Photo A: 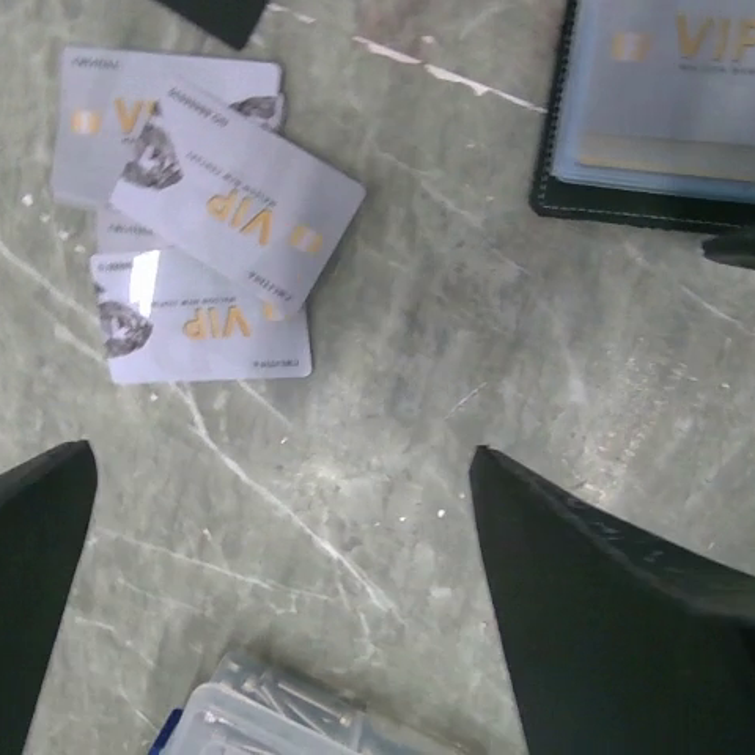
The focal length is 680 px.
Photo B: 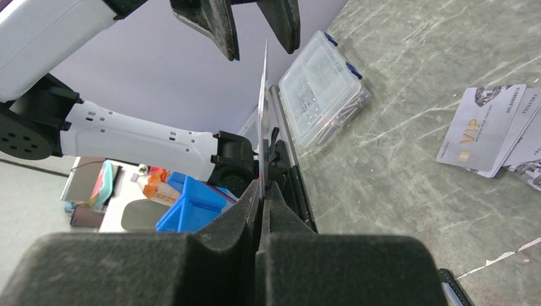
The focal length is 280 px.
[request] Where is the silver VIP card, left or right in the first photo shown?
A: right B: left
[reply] B
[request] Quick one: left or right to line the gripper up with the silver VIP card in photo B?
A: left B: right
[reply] B
